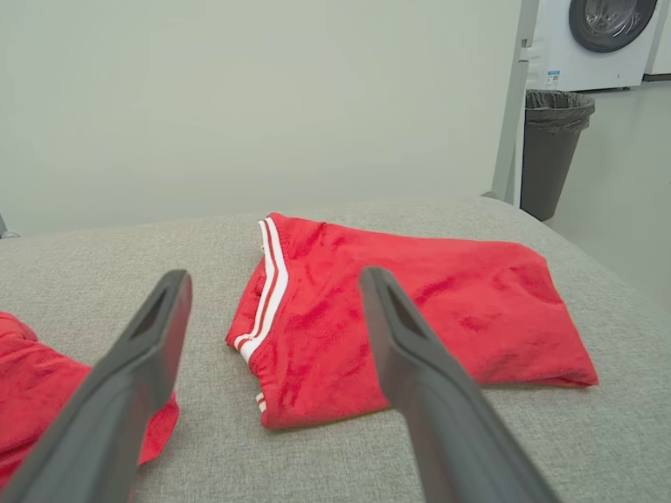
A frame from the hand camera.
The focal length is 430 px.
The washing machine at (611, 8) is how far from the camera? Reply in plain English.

It's 190.5 centimetres away.

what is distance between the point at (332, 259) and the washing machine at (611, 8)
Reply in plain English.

217.1 centimetres or so.

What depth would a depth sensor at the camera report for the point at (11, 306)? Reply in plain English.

Its depth is about 30.7 centimetres.

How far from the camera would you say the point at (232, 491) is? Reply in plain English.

It's roughly 20.3 centimetres from the lens.

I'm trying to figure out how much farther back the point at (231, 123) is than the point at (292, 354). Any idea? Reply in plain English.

Around 45.2 centimetres deeper.

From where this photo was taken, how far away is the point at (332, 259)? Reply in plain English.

Looks like 33.2 centimetres.

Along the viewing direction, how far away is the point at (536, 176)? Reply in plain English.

Roughly 121.1 centimetres from the viewpoint.

